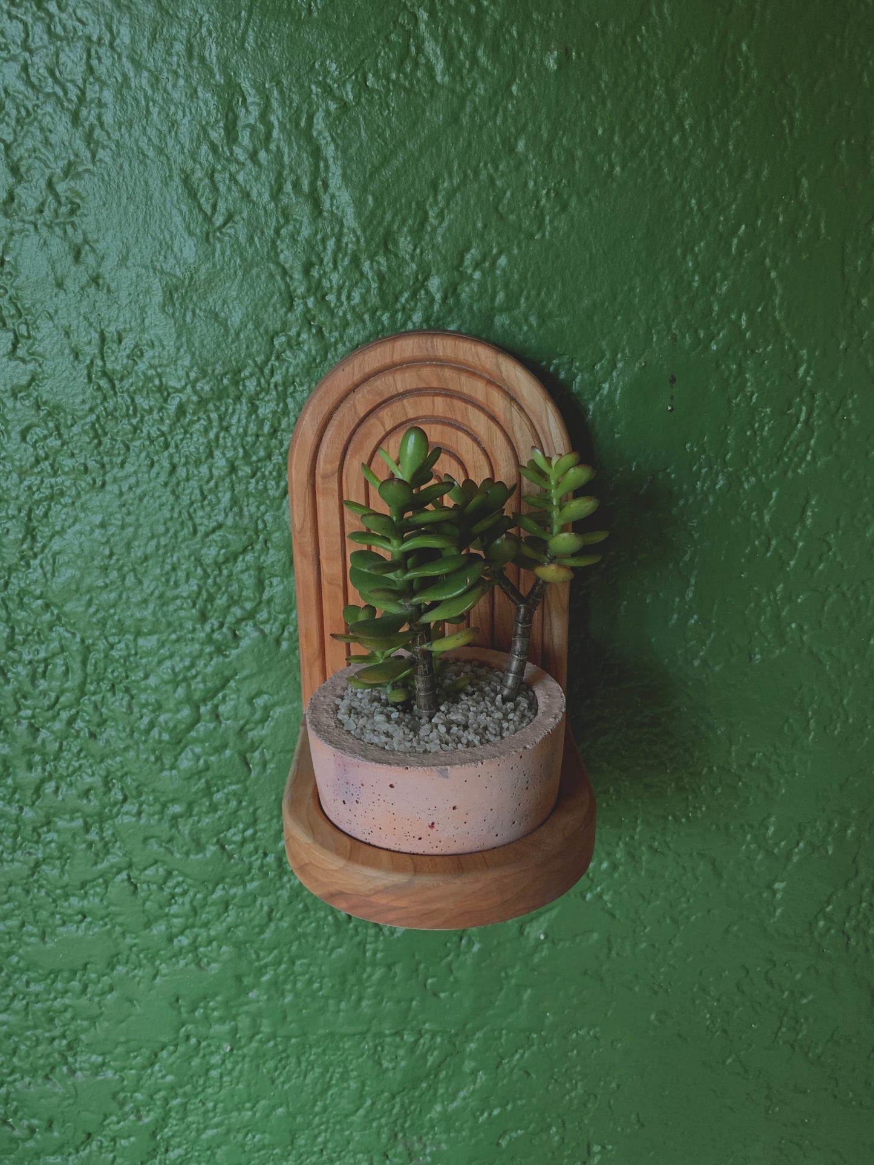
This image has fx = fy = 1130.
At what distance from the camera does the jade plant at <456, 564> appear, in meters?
about 0.370 meters

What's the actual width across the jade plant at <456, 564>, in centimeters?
about 10.8 centimeters

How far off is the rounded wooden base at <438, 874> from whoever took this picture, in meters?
about 0.367 meters

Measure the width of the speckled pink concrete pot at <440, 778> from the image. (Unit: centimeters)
about 8.2 centimeters

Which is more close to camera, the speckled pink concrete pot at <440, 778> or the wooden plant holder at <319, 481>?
the speckled pink concrete pot

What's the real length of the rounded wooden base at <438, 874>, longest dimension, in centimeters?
about 10.0 centimeters

